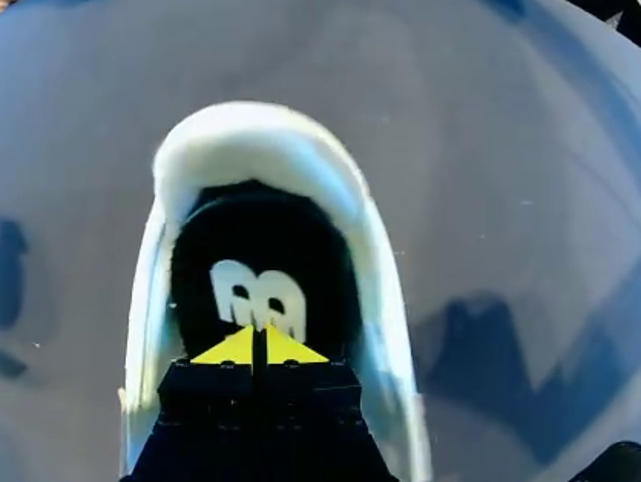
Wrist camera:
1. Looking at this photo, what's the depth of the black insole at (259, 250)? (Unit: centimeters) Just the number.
9.2
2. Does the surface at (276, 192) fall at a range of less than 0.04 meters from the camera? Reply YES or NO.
NO
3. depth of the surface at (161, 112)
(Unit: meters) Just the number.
0.185
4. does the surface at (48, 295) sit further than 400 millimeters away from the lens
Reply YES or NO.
NO
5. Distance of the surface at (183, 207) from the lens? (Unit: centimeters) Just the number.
8.0
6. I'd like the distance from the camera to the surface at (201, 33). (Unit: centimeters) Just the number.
19.7
